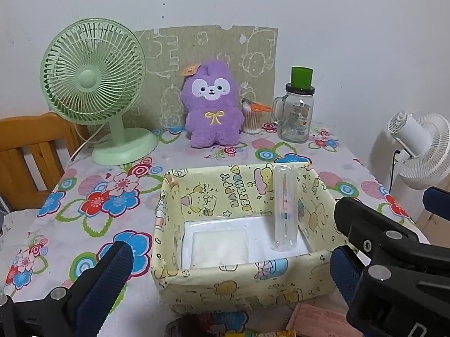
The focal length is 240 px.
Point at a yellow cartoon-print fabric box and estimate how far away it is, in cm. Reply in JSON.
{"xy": [196, 194], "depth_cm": 31.2}
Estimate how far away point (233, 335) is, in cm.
19.4
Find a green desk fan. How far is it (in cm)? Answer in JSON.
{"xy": [93, 67], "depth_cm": 33.3}
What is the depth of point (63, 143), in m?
0.609
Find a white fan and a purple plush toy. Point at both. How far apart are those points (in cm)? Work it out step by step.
White fan: at (430, 142), depth ~ 57.9 cm
Purple plush toy: at (209, 95), depth ~ 52.6 cm
Offset across the image ~ 72.2 cm
Depth offset = 57.9 - 52.6 = 5.3 cm
Distance = sqrt(offset across the image**2 + depth offset**2) = sqrt(72.2**2 + 5.3**2) = 72.4 cm
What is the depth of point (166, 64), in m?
0.560
